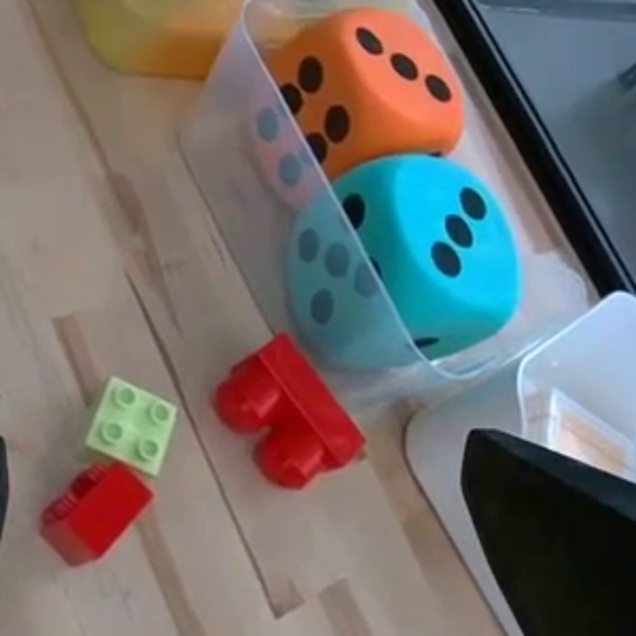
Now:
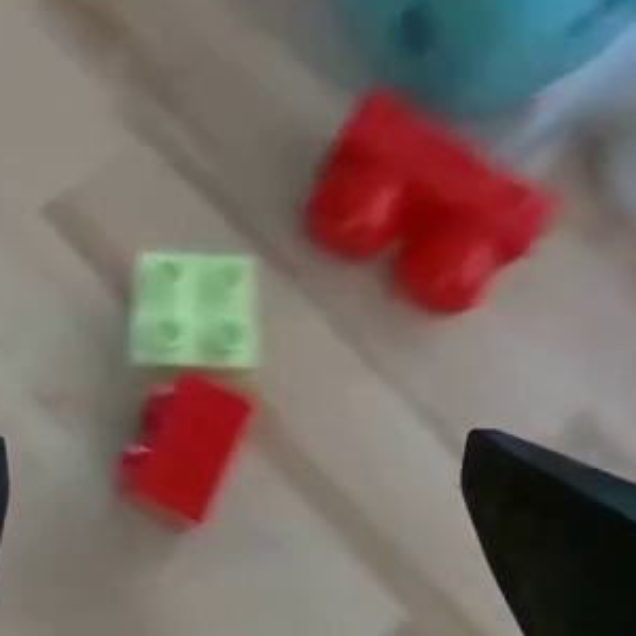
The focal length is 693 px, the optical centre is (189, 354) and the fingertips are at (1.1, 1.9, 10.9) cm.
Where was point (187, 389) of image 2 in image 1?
[115, 473]
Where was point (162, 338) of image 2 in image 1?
[108, 435]
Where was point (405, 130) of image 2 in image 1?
[292, 364]
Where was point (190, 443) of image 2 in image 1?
[104, 509]
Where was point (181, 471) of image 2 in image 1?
[91, 525]
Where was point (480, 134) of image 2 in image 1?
[338, 383]
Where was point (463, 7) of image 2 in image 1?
[349, 306]
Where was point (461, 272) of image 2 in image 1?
[298, 464]
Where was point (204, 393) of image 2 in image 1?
[126, 479]
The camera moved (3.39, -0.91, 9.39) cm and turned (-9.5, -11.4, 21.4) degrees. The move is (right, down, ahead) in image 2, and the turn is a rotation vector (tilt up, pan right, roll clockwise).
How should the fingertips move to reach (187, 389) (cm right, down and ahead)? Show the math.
Match in image 1: (115, 473)
Lens distortion: small
Without the rotation = (115, 473) rotated by (9.5, 11.4, -21.4) degrees = (277, 352)
Disparity in x = 277 − 187 = 90 px
Pixels from centre = 277 − 189 = 88 px
Depth = (focal length × move right − pixels from centre × move ahead) ÷ disparity = (693 × 3.39 − 88 × 9.39) ÷ 90 = (2349.27 − 826.32) ÷ 90 = 1522.95 ÷ 90 = 16.9 cm
Right of the camera = (x − centre x) × depth ÷ focal length = (187 − 189) × 16.9 ÷ 693 = 0.0 cm
Down from the camera = (y − centre y) × depth ÷ focal length = (389 − 354) × 16.9 ÷ 693 = 0.9 cm
From the fingertips = (right, down, depth) − fingertips = (0.0, 0.9, 16.9) − (1.1, 1.9, 10.9) = (-1.1, -1.0, 6.0) cm
Is that point where the fingertips would close? no
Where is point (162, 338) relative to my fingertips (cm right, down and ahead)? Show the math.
Match in image 1: (108, 435)
Lens distortion: small
Without the rotation = (108, 435) rotated by (9.5, 11.4, -21.4) degrees = (257, 320)
Disparity in x = 257 − 162 = 95 px
Pixels from centre = 257 − 189 = 68 px
Depth = (focal length × move right − pixels from centre × move ahead) ÷ disparity = (693 × 3.39 − 68 × 9.39) ÷ 95 = (2349.27 − 638.52) ÷ 95 = 1710.75 ÷ 95 = 18.0 cm
Right of the camera = (x − centre x) × depth ÷ focal length = (162 − 189) × 18.0 ÷ 693 = -0.7 cm
Down from the camera = (y − centre y) × depth ÷ focal length = (338 − 354) × 18.0 ÷ 693 = -0.4 cm
From the fingertips = (right, down, depth) − fingertips = (-0.7, -0.4, 18.0) − (1.1, 1.9, 10.9) = (-1.8, -2.3, 7.1) cm
Is that point where the fingertips would close? no
